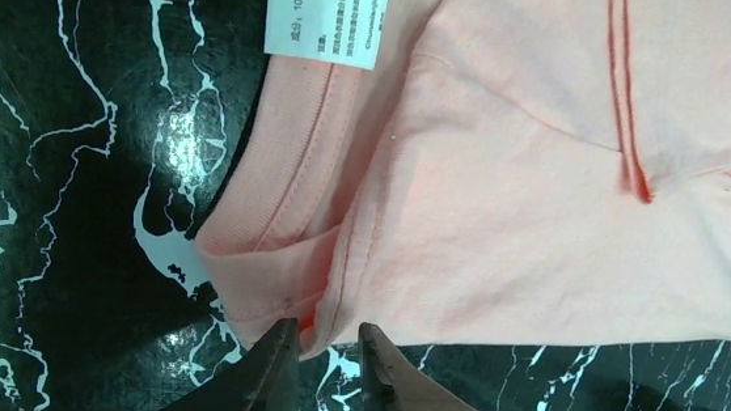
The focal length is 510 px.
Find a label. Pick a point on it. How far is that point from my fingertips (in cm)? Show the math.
Where the fingertips would meet: pixel (328, 338), depth: about 14.9 cm
Label: pixel (330, 12), depth: about 13.8 cm
Ahead = object depth - fingertip depth = 13.8 - 14.9 = -1.1 cm
Right of the fingertips: about 0.1 cm
Down from the fingertips: about -9.0 cm
Distance = sqrt(ahead^2 + right^2 + down^2) = sqrt((-1.1)^2 + 0.1^2 + (-9.0)^2) = 9.1 cm
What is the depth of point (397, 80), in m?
0.16
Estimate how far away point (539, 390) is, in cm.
25.4
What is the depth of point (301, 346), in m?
0.17
